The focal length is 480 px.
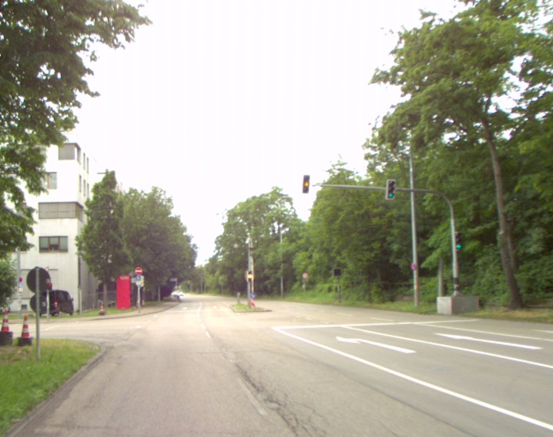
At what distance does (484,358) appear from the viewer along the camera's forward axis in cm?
1155

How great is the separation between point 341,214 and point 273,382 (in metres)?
33.2

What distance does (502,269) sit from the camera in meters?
26.8

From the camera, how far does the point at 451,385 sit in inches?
336

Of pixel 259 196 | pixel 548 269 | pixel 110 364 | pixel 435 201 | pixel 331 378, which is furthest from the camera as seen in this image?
pixel 259 196

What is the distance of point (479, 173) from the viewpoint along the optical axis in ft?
84.0

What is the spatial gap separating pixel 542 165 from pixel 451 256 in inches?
295

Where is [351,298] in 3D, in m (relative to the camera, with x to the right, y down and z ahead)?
(6.24, 7.43, 45.54)

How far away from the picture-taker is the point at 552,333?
17363 mm

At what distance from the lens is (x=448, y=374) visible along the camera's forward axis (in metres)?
9.58

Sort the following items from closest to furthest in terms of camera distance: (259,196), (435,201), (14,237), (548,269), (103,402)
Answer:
(103,402) → (14,237) → (548,269) → (435,201) → (259,196)

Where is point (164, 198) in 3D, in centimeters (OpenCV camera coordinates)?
(-1343, -243, 5506)

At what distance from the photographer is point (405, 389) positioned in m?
8.24

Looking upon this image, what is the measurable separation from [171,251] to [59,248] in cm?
1712

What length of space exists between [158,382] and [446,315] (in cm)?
2135

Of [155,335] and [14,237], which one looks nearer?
[14,237]

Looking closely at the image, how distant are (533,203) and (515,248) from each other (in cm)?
207

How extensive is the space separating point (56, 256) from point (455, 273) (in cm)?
4083

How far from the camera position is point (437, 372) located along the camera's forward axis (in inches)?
385

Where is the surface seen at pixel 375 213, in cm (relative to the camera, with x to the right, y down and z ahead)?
(671, -14, 3850)

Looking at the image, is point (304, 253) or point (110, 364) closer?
point (110, 364)

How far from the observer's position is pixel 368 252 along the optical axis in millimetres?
37358

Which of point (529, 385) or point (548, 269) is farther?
point (548, 269)
